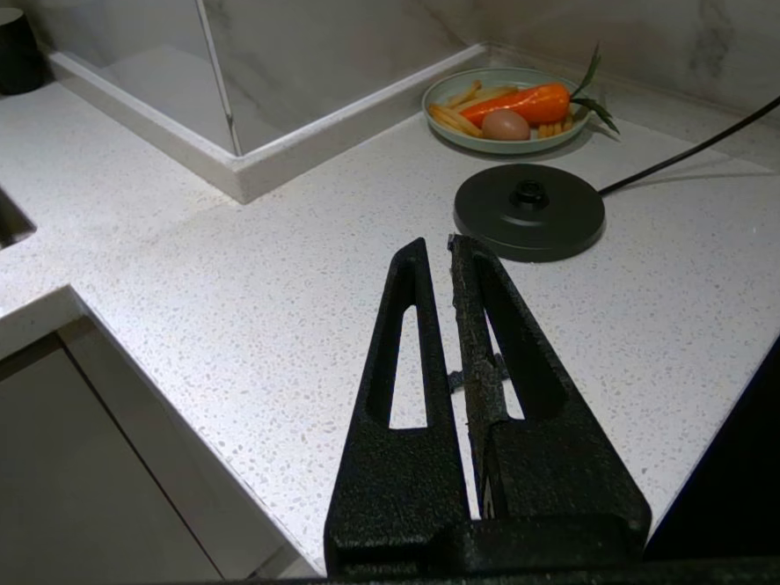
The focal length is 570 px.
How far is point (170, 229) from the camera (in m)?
0.556
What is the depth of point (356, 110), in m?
0.641
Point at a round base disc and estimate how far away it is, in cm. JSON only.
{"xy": [528, 208], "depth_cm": 52.4}
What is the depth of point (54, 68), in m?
0.816
